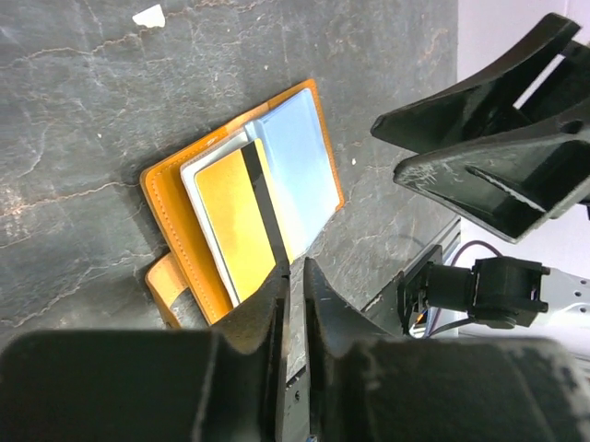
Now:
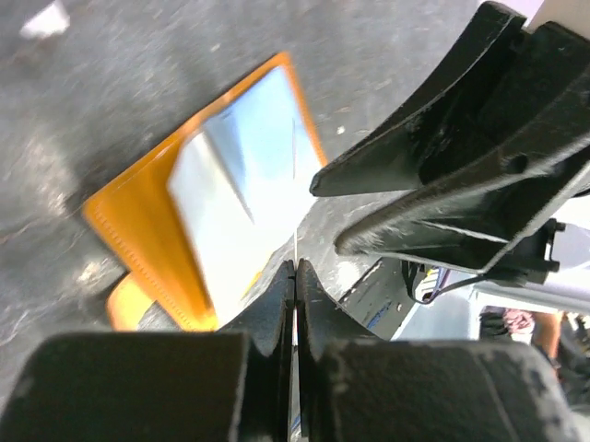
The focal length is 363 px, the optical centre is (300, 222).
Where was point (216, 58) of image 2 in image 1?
[265, 76]
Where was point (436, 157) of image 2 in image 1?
hidden
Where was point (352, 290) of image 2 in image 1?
hidden
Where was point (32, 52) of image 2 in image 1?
[136, 39]
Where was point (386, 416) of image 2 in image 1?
on the gripper
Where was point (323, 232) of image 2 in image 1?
[335, 253]
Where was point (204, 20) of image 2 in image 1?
[260, 43]
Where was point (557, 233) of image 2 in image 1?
[543, 276]
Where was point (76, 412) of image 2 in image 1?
on the gripper
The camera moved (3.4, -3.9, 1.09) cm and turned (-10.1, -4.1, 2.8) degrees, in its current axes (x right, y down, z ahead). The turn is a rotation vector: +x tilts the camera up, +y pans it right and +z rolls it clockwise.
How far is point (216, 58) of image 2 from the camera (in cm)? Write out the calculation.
Same point in image 1: (265, 76)
Lens distortion: small
Corrected for the turn = (265, 76) rotated by (10.1, 4.1, -2.8) degrees = (280, -2)
Parallax in x = 280 - 216 = 64 px
Pixels from centre = 280 - 300 = -20 px
Depth = (focal length · move right - pixels from centre · move ahead) / parallax = (363 · 3.4 - (-20) · 1.09) / 64 = (1234.2 - (-21.8)) / 64 = 1256 / 64 = 19.6 cm
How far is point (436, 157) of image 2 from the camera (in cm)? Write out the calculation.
Same point in image 1: hidden, so can't triangulate
Depth by eye ≈ 20.0 cm
